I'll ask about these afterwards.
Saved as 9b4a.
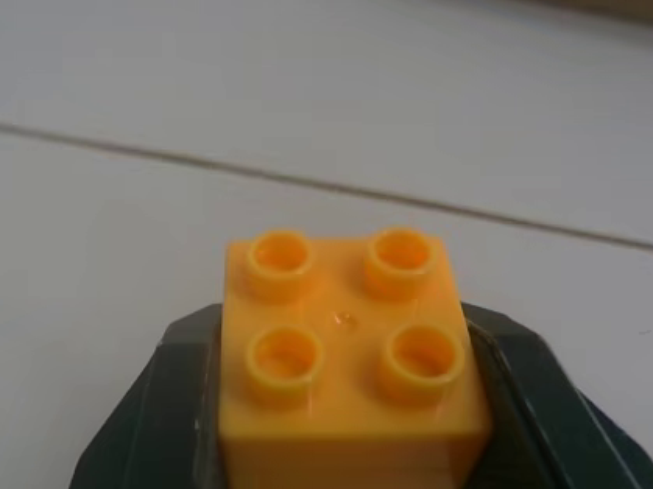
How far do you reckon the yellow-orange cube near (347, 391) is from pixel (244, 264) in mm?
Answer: 25
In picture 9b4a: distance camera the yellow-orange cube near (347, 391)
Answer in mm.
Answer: 73
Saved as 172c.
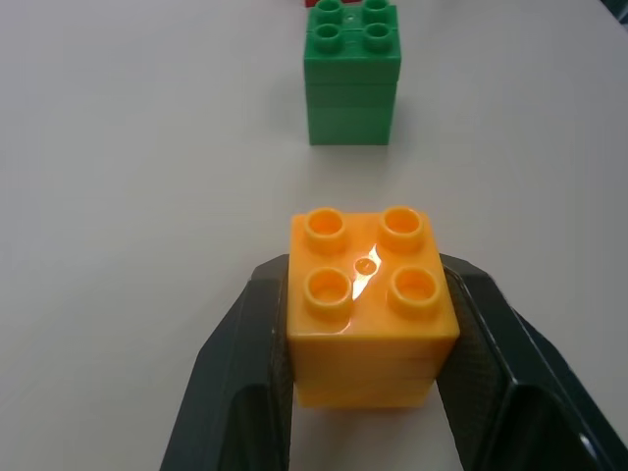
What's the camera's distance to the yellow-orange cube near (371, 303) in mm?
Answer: 73
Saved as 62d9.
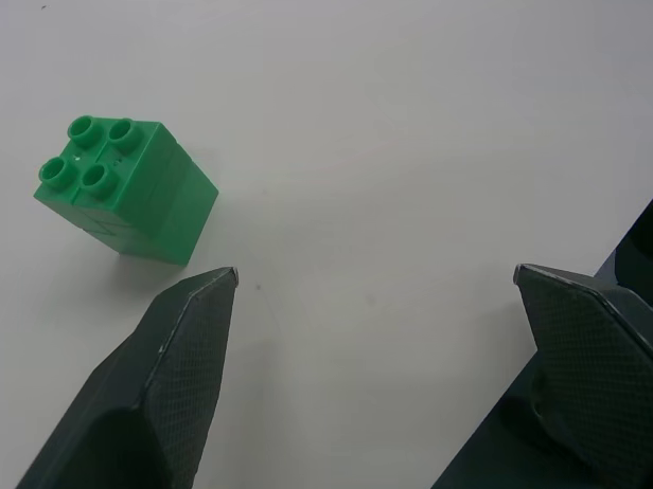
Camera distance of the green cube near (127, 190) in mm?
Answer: 115
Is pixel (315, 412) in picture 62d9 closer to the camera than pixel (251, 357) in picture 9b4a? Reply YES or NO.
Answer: NO
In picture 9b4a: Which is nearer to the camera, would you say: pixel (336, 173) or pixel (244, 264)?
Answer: pixel (244, 264)
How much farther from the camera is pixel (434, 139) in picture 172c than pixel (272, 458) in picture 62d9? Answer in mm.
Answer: 53
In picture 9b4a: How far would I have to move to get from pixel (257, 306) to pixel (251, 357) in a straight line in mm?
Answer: 13
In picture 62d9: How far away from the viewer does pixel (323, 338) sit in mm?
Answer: 114
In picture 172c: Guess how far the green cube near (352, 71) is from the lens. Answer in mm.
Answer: 128
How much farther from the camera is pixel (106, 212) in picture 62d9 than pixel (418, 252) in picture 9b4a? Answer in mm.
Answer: 27
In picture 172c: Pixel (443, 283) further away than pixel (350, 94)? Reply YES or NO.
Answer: NO
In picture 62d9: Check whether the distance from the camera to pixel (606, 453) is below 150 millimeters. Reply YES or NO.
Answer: YES
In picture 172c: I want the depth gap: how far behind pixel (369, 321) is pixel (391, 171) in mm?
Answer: 75
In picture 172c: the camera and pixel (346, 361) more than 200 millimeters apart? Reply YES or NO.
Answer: NO
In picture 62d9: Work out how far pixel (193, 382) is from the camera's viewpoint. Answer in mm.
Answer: 70
